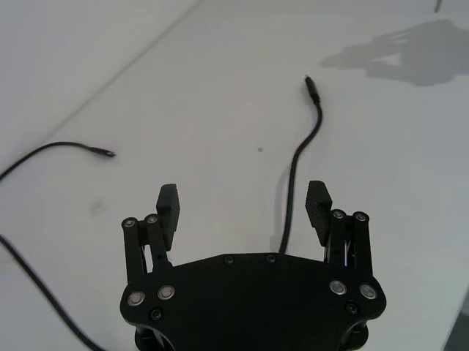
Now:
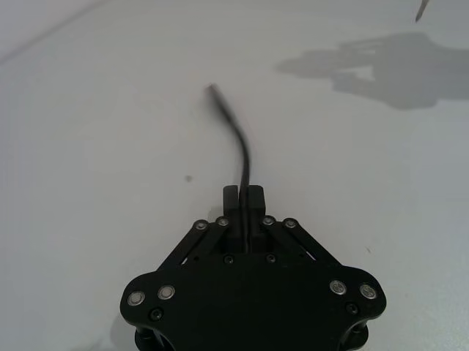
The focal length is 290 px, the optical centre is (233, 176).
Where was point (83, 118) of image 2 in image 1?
[175, 119]
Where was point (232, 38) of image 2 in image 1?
[281, 44]
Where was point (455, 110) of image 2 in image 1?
out of view
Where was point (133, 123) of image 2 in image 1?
[212, 119]
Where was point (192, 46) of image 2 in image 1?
[249, 54]
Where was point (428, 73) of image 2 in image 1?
[450, 54]
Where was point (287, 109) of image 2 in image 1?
[328, 97]
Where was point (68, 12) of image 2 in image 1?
[149, 38]
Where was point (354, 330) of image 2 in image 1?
on the gripper
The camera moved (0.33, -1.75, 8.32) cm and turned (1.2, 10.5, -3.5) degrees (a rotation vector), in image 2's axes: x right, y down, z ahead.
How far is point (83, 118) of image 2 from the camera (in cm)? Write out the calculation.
Match in image 1: (175, 119)
Lens distortion: small
With the camera's turn undone = (175, 119) rotated by (-1.2, -10.5, 3.5) degrees = (121, 117)
Shift in x = 121 - 83 = 38 px
Pixels from centre = 121 - 233 = -112 px
Depth = (focal length × move right - pixels from centre × move ahead) / shift = (290 × 0.33 - (-112) × 8.32) / 38 = (95.7 - (-931.84)) / 38 = 1027.54 / 38 = 27.0 cm
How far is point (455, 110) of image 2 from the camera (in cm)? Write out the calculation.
Match in image 1: out of view, so can't triangulate
Depth by eye ≈ 21.2 cm
